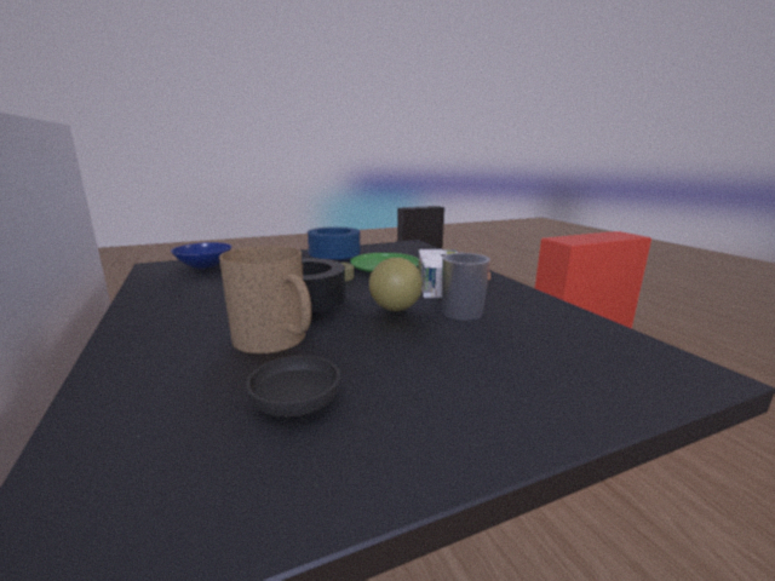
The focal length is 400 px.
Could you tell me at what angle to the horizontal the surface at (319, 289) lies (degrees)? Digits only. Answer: 90
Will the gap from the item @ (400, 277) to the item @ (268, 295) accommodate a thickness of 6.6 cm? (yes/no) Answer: yes
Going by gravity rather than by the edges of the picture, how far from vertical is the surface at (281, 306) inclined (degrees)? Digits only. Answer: 1
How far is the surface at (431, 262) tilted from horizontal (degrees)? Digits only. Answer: 1
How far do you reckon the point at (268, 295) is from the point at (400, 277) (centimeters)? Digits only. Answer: 17.5
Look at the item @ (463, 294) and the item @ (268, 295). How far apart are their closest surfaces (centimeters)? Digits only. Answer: 18.4
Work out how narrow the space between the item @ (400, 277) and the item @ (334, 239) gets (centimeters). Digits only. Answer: 26.5
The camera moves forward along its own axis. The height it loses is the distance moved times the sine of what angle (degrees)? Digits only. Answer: 19
